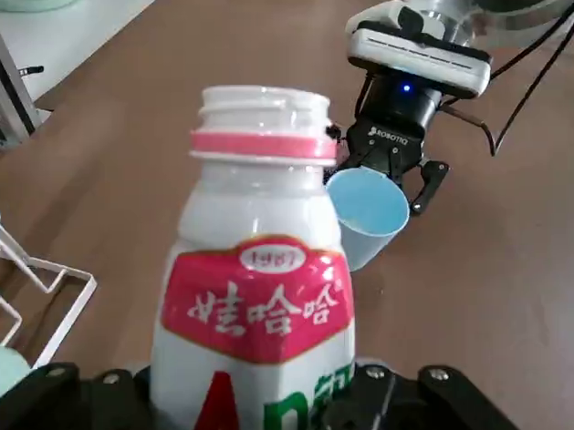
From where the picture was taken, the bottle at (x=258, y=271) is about 8cm away.
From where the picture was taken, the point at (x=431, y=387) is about 9cm away.
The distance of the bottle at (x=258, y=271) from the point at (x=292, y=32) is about 67cm.
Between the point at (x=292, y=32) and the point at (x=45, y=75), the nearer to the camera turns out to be the point at (x=45, y=75).
